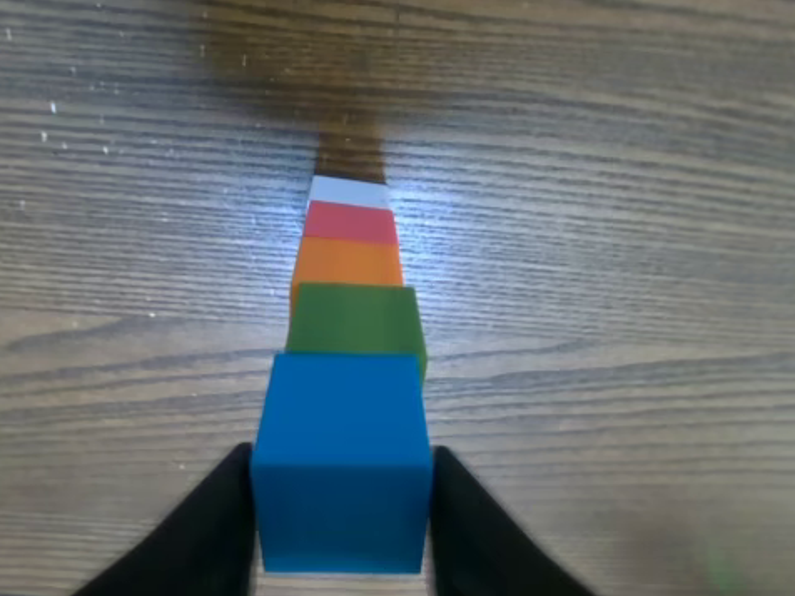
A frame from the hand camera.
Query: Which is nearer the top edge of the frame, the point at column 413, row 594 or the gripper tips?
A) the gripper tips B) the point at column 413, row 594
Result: A)
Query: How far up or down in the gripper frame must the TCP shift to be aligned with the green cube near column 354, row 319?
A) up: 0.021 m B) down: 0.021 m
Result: A)
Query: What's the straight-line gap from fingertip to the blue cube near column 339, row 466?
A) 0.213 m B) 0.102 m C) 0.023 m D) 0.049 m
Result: C)
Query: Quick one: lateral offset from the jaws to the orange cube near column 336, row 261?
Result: Left: 0.003 m.
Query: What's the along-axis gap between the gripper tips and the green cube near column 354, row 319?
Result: 0.018 m.
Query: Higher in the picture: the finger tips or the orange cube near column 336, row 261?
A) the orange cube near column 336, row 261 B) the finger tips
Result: A)
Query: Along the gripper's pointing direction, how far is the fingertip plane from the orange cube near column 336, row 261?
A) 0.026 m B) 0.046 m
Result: B)
